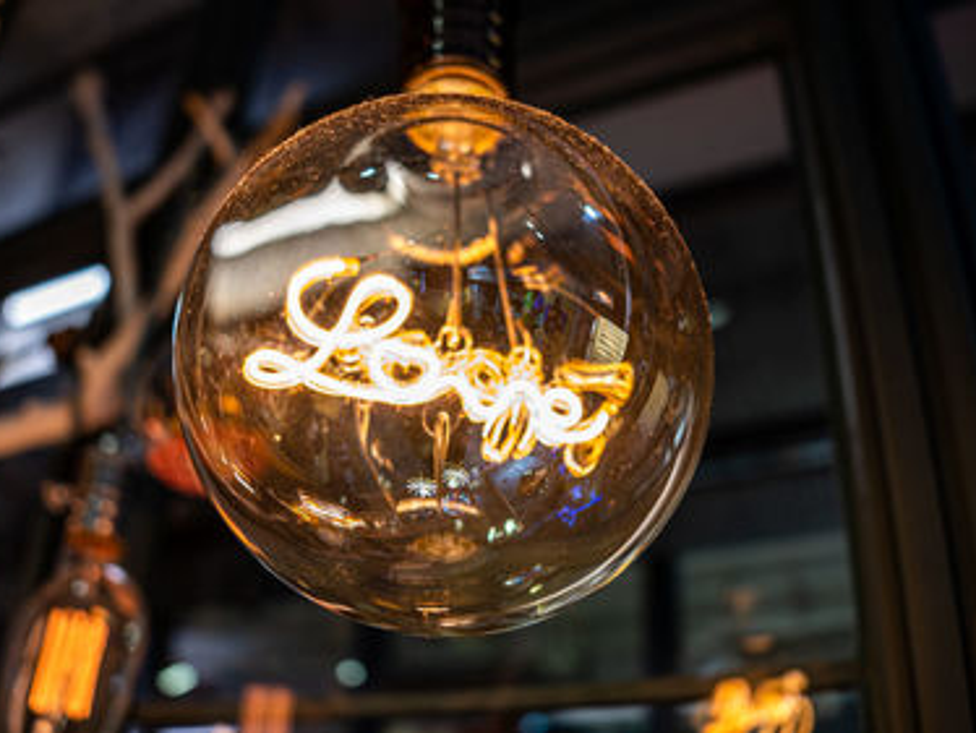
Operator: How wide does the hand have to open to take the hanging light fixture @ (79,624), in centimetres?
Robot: To grasp the hanging light fixture @ (79,624), the gripper must open about 5.3cm.
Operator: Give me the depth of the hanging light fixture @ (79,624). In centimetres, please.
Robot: From the lens, the hanging light fixture @ (79,624) is about 53.8cm away.
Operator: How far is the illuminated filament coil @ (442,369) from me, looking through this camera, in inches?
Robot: The range from the camera to the illuminated filament coil @ (442,369) is 12.7in.
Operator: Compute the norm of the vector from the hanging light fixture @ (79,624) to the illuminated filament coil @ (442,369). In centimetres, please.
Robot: Going straight from the hanging light fixture @ (79,624) to the illuminated filament coil @ (442,369) covers 28.3cm.
